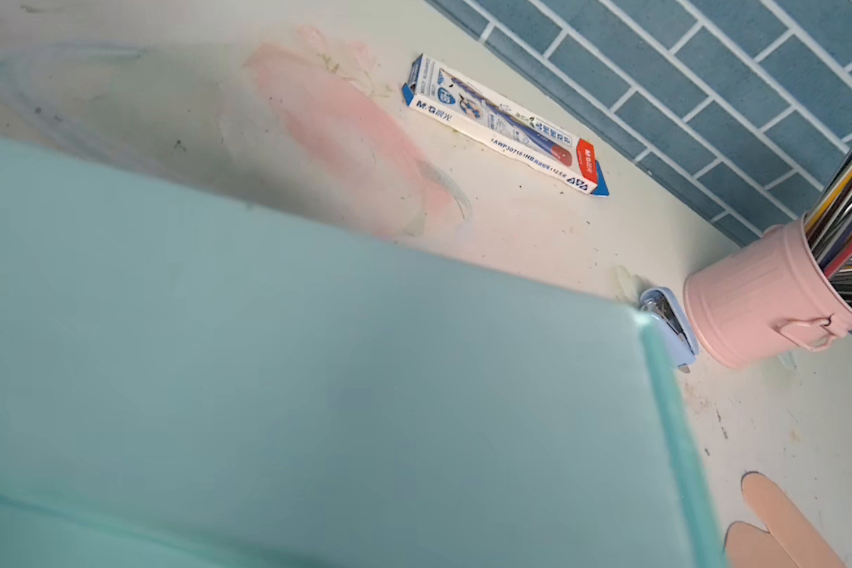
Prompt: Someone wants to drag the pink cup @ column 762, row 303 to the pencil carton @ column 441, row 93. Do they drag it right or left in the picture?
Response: left

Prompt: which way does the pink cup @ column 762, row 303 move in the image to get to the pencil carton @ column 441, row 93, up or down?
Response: up

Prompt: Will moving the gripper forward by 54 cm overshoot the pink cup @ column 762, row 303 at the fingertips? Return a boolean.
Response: true

